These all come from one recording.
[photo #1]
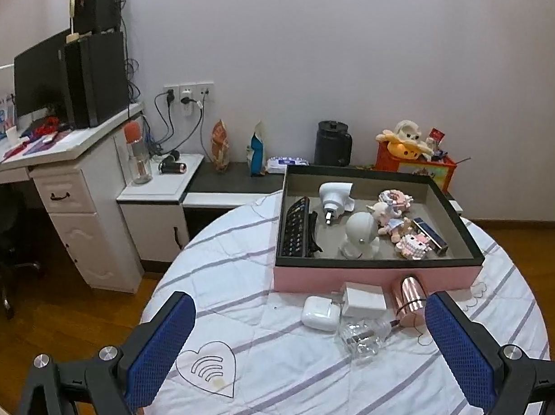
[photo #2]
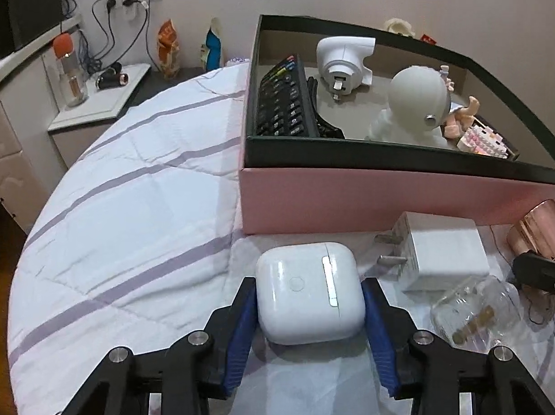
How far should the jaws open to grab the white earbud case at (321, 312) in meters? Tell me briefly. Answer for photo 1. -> Probably around 0.042m.
